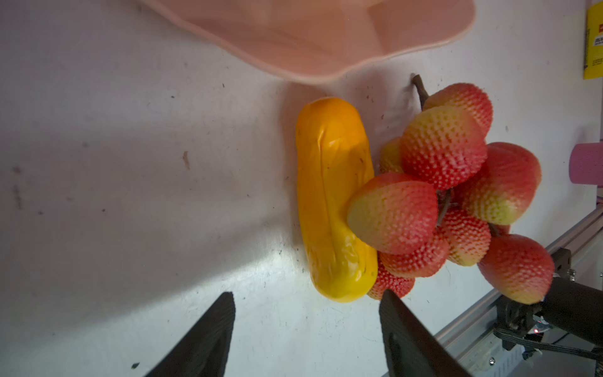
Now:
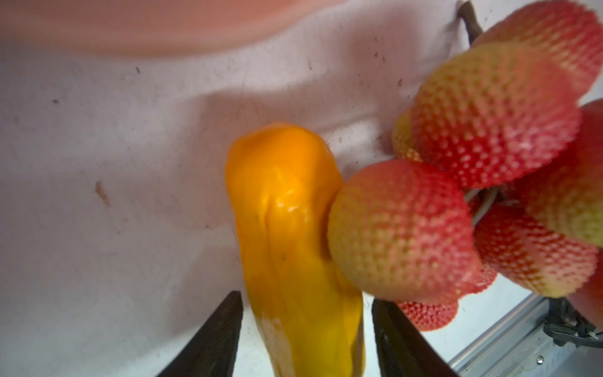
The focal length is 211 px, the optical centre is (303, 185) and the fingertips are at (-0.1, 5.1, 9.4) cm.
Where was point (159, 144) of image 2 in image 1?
[227, 133]
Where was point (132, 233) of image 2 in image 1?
[199, 190]
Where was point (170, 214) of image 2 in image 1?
[226, 182]
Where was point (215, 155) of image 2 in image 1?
[260, 146]
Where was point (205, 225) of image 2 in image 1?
[247, 194]
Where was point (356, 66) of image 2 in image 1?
[355, 102]
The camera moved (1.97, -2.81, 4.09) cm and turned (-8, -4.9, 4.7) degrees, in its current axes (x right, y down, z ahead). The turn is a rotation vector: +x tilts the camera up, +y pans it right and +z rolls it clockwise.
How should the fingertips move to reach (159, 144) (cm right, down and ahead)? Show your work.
Match in image 1: (227, 133)
Lens distortion: small
Without the rotation = (227, 133) rotated by (8, 4.9, -4.7) degrees = (239, 108)
Disparity in x = 239 - 159 = 80 px
Pixels from centre = 239 - 303 = -64 px
Depth = (focal length · move right - pixels from centre · move ahead) / disparity = (211 · 1.97 - (-64) · 4.09) / 80 = (415.67 - (-261.76)) / 80 = 677.43 / 80 = 8.5 cm
Right of the camera = (x - centre x) · depth / focal length = (159 - 303) · 8.5 / 211 = -5.8 cm
Down from the camera = (y - centre y) · depth / focal length = (144 - 185) · 8.5 / 211 = -1.7 cm
Offset = (right, down, depth) - fingertips = (-5.8, -1.7, 8.5) - (-0.1, 5.1, 9.4) = (-5.7, -6.8, -0.9) cm
Between the fingers? no
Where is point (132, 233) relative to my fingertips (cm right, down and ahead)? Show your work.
Match in image 1: (199, 190)
Lens distortion: small
Without the rotation = (199, 190) rotated by (8, 4.9, -4.7) degrees = (220, 168)
Disparity in x = 220 - 132 = 88 px
Pixels from centre = 220 - 303 = -83 px
Depth = (focal length · move right - pixels from centre · move ahead) / disparity = (211 · 1.97 - (-83) · 4.09) / 88 = (415.67 - (-339.47)) / 88 = 755.14 / 88 = 8.6 cm
Right of the camera ≈ -7.0 cm
Down from the camera ≈ 1.8 cm
Offset = (right, down, depth) - fingertips = (-7.0, 1.8, 8.6) - (-0.1, 5.1, 9.4) = (-6.9, -3.3, -0.8) cm
Between the fingers? no
